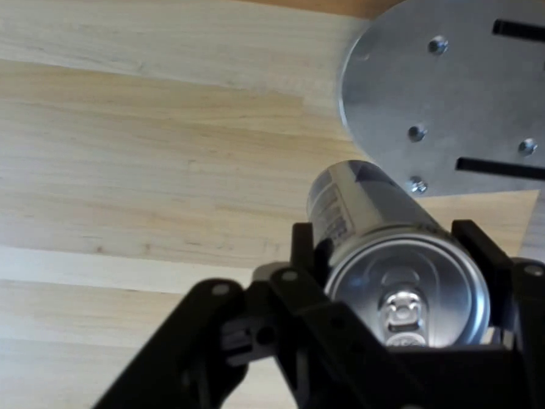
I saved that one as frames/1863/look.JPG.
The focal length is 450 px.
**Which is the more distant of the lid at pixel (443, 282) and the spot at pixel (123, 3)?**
the spot at pixel (123, 3)

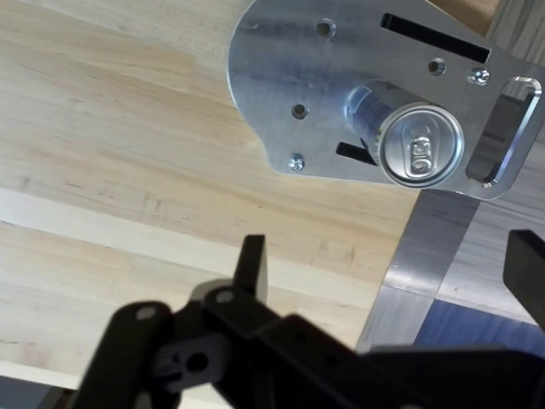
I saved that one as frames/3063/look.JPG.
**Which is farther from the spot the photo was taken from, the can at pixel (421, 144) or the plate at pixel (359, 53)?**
the plate

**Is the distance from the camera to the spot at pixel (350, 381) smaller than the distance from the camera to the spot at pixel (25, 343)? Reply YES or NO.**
YES

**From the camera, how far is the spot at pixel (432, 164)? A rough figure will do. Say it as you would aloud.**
twenty-eight centimetres

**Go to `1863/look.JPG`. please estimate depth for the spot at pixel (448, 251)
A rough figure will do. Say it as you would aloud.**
fourteen centimetres

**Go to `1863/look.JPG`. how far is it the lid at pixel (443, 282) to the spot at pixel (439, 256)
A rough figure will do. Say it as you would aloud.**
one centimetre

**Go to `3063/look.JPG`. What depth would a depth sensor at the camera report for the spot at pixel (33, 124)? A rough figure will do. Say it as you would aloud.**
forty centimetres

